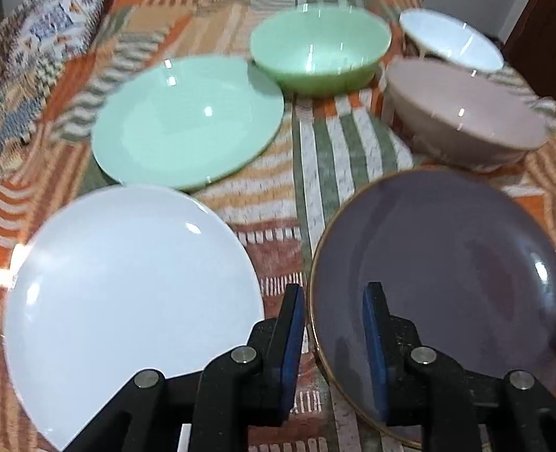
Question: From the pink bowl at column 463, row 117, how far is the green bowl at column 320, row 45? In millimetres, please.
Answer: 182 millimetres.

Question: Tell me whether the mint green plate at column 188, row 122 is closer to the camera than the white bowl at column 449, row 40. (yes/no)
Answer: Yes.

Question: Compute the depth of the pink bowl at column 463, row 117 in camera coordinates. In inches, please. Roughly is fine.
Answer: 11 inches.

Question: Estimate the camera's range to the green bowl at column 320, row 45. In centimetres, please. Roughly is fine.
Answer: 33 centimetres.

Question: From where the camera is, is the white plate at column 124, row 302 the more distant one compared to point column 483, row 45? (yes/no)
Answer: No.

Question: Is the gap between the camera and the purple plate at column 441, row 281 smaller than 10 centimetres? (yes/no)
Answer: No.

